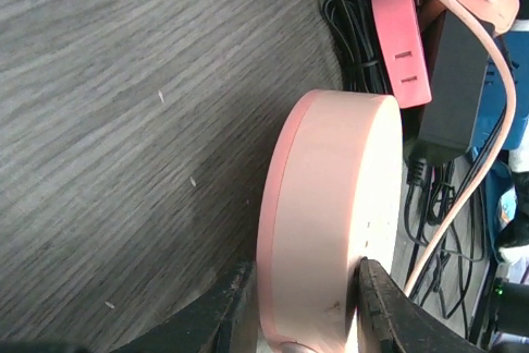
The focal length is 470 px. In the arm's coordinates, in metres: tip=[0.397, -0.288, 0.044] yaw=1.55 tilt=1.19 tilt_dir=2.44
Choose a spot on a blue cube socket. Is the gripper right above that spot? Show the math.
Blue cube socket: pixel (520, 41)
Spot straight below the gripper: (235, 256)
Error right in the image: about 0.196 m
Error up in the image: about 0.112 m
Image right, in the arm's axes = (cos(yaw), sin(yaw)) = (cos(1.55), sin(1.55)) = (0.021, 1.000)
Image up, in the arm's axes = (-sin(yaw), cos(yaw)) = (-1.000, 0.021)
Move = error right * image right + error up * image up = 0.196 * (0.021, 1.000) + 0.112 * (-1.000, 0.021) = (-0.108, 0.198) m
Target = tip + move = (0.397, -0.288) + (-0.108, 0.198) = (0.289, -0.090) m
Distance to move = sqrt((-0.108)^2 + 0.198^2) = 0.226 m
Lined up (within 0.02 m)? 0.226 >= 0.02, so no
